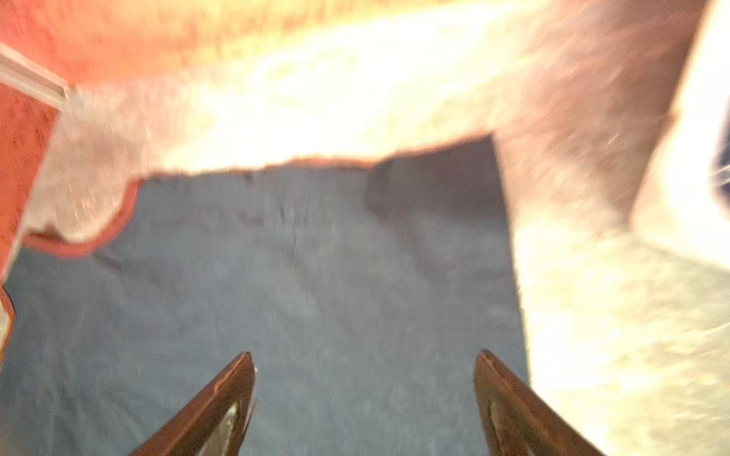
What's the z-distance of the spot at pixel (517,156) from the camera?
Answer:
About 0.239 m from the camera.
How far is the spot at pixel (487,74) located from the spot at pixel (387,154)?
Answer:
Roughly 0.127 m.
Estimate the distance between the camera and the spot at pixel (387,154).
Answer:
Around 0.278 m.
